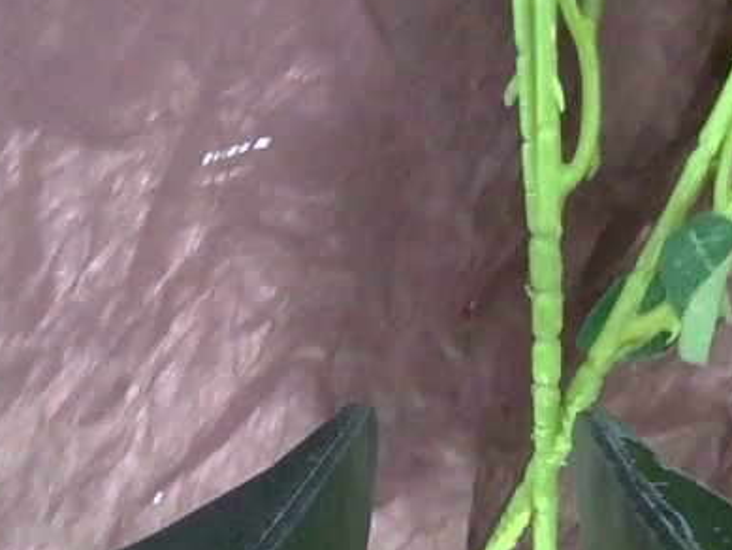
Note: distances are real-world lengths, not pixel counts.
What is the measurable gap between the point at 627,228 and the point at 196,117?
0.09 metres

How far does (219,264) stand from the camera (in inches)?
6.78

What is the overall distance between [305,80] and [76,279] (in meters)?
0.06

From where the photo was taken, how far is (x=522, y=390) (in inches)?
6.49

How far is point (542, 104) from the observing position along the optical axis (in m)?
0.14

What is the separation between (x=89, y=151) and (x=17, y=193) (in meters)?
0.02

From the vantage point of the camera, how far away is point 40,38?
0.17m

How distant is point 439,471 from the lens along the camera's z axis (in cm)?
17.0

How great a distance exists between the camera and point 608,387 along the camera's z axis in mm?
162

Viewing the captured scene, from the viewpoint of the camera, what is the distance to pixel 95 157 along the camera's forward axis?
17.4 cm

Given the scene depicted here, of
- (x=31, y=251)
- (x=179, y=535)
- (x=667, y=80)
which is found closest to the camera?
(x=179, y=535)

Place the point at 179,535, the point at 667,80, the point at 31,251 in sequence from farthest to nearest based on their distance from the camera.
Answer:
the point at 31,251 → the point at 667,80 → the point at 179,535

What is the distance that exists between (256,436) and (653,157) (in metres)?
0.10

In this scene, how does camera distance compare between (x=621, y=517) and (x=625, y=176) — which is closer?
(x=621, y=517)

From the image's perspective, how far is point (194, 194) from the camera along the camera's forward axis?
0.563ft

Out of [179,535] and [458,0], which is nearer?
[179,535]

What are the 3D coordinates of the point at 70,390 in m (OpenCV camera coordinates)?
(-0.061, 0.025, 0.180)

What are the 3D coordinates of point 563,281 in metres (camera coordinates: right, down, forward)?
(0.040, 0.001, 0.161)

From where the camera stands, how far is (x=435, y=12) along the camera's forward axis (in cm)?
16.1

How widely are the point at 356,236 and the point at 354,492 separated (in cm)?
5.6

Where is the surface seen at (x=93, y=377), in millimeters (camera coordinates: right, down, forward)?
(-56, 22, 179)

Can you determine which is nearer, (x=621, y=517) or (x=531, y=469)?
(x=621, y=517)

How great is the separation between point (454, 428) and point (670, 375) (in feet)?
0.15
